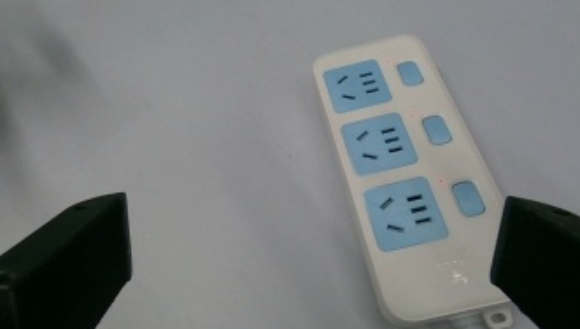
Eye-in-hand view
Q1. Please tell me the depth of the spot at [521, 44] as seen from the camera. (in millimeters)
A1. 265 mm.

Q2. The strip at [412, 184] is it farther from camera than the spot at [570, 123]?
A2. No.

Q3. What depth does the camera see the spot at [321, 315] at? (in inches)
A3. 7.9 in.

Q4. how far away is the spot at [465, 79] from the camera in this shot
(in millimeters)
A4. 259 mm.

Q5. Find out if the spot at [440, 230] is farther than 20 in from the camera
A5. No.

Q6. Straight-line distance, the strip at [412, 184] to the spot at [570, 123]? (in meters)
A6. 0.116 m.

